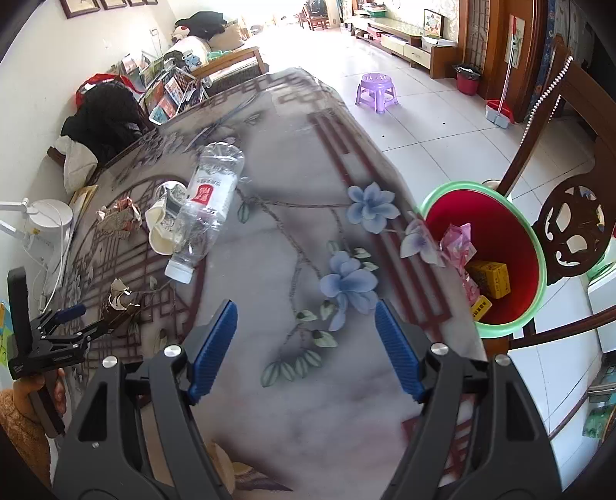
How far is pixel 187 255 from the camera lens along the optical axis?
0.786ft

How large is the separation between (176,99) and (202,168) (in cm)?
134.9

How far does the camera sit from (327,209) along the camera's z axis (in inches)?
10.05

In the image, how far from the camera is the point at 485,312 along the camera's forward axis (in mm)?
309

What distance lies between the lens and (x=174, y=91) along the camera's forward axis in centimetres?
104.6

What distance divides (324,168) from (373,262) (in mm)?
137

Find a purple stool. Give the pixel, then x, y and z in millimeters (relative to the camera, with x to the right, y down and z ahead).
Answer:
(375, 90), at (476, -1104, 1328)

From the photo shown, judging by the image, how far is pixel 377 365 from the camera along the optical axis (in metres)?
0.178

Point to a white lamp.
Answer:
[49, 219]

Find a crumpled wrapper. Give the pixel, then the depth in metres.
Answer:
[119, 215], 0.278 metres

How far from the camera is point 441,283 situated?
194 mm

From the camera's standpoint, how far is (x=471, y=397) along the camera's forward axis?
0.140 m

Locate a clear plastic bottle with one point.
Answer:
[204,207]

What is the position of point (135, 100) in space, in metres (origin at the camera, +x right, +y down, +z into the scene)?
(-0.662, -0.563, 0.586)

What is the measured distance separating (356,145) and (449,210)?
19.5 centimetres

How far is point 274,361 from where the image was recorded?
7.77 inches

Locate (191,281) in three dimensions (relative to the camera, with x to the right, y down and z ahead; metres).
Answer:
(-0.136, 0.038, 0.252)

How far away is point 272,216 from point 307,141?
0.132 meters

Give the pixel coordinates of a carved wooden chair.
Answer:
(570, 230)

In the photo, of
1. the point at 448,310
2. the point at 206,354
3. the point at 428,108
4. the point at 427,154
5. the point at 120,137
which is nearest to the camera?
the point at 206,354

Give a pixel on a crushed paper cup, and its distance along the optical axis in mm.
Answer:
[163,219], 244 mm

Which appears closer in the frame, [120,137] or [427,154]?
[120,137]
